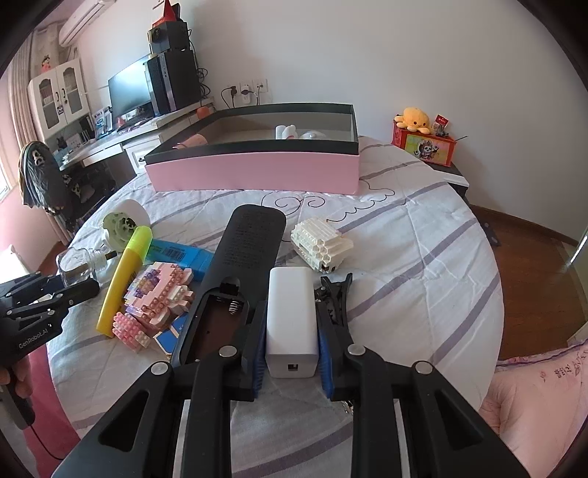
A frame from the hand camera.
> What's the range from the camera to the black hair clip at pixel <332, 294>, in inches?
5.5 inches.
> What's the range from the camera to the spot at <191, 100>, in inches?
39.8 inches.
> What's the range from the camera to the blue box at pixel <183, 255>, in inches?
6.7 inches.
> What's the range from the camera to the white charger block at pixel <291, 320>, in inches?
3.8 inches.
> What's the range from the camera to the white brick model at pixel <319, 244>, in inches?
6.0 inches.
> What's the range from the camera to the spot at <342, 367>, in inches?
2.7 inches.
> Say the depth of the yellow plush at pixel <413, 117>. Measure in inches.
Around 33.6 inches.
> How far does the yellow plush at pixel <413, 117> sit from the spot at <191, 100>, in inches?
About 47.7 inches apart.
